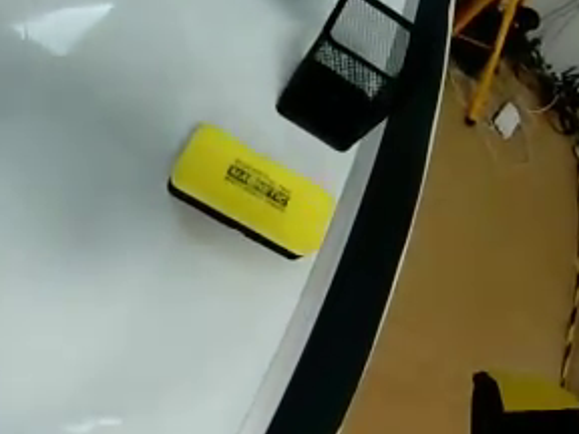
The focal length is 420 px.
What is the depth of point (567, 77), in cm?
194.8
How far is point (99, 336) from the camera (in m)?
0.24
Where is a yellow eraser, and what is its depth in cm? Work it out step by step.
Position in the image: (226, 179)
Edges: (181, 153), (325, 233)
Size in pixels = sqrt((325 - 181)**2 + (233 - 153)**2) = 165 px
Actual size ~ 11.1 cm
Depth = focal length * actual size / size in pixels = 420 * 11.1 / 165 = 28.3 cm
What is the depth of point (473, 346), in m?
1.24
